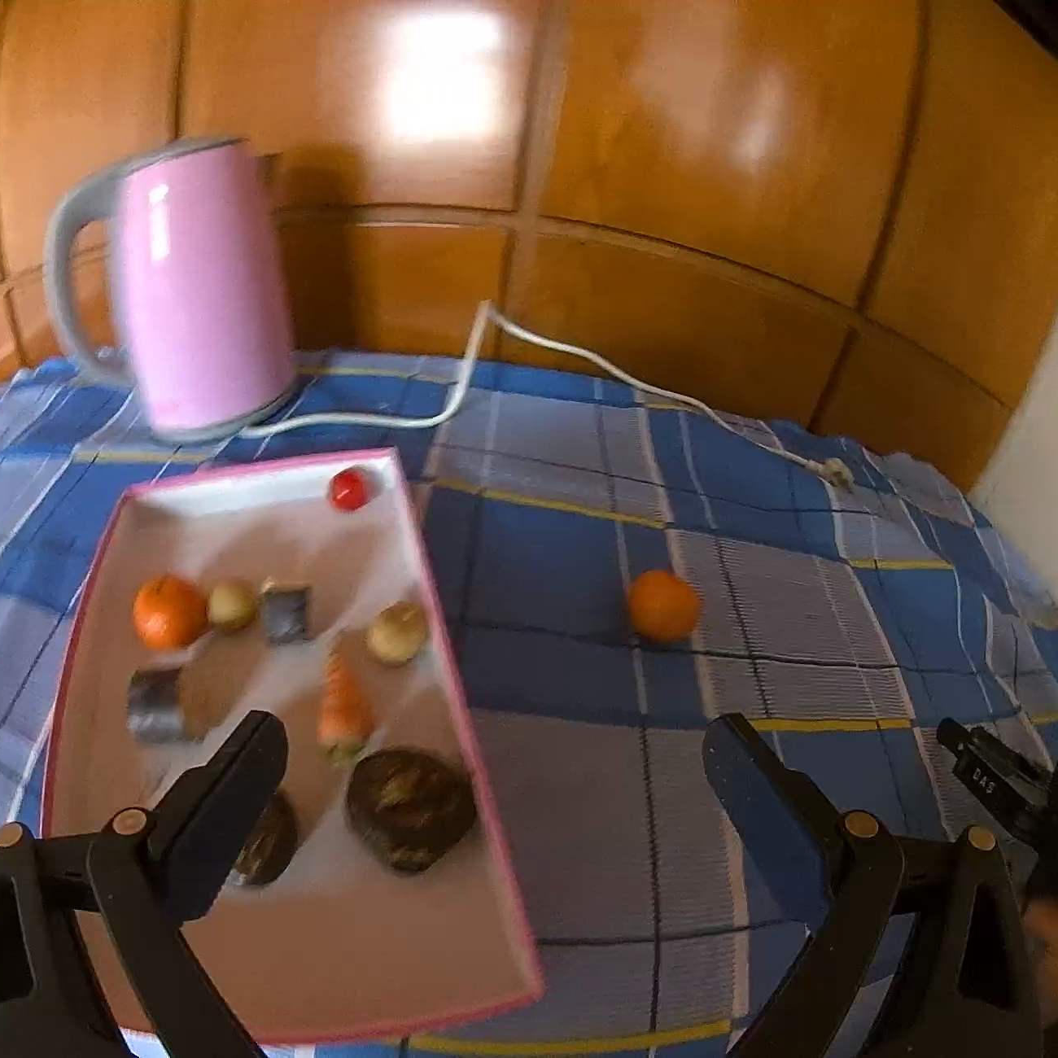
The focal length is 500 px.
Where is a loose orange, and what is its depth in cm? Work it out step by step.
Pixel: (662, 604)
Edge pixels: (665, 568), (665, 644)
Apparent span = 644 - 568 = 76 px
Physical span ≈ 4.1 cm
Depth = focal length · physical span / apparent span = 500 · 4.1 / 76 = 27.0 cm
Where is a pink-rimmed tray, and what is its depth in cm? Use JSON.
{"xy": [446, 651], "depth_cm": 20.7}
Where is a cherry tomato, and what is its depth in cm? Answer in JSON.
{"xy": [347, 488], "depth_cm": 29.2}
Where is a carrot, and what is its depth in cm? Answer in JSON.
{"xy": [343, 708], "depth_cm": 19.4}
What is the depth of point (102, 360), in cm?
28.2
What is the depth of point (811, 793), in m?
0.069
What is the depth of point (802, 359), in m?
0.453
